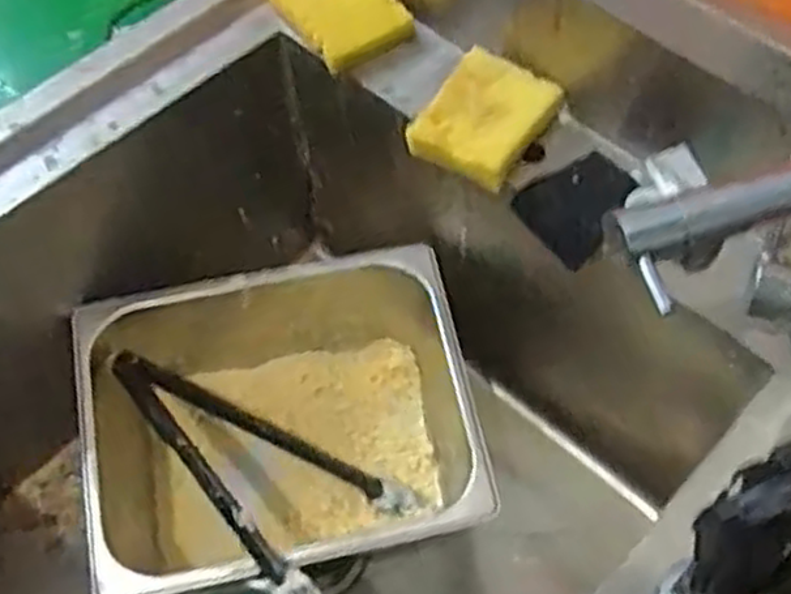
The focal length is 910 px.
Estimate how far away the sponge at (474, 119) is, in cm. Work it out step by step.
Opposite edges: (521, 66), (443, 168)
Physical size ≈ 10.1 cm
Apparent size = √((521 − 443)² + (168 − 66)²) = 128 px
Depth = focal length × physical size ÷ apparent size = 910 × 10.1 ÷ 128 = 71.8 cm
